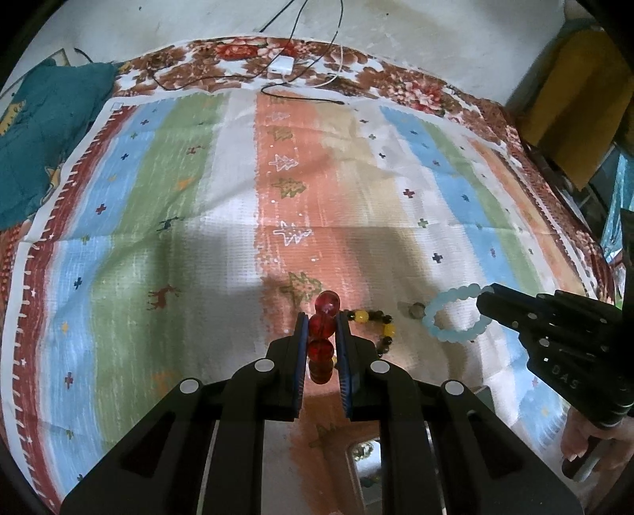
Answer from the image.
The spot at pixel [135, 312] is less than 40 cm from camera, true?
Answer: Yes.
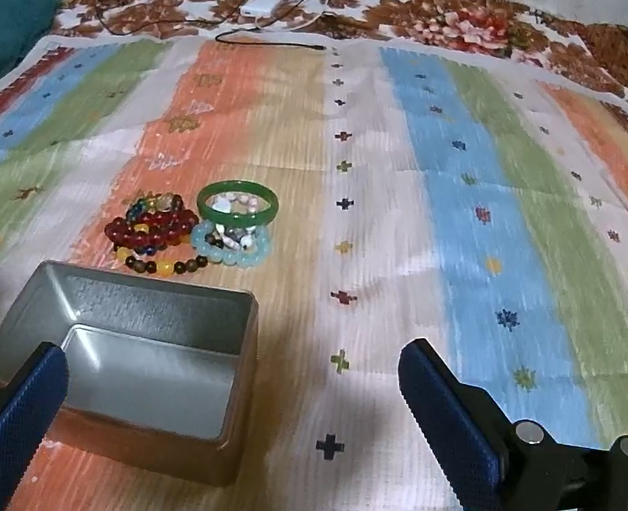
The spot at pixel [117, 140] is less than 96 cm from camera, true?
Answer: Yes.
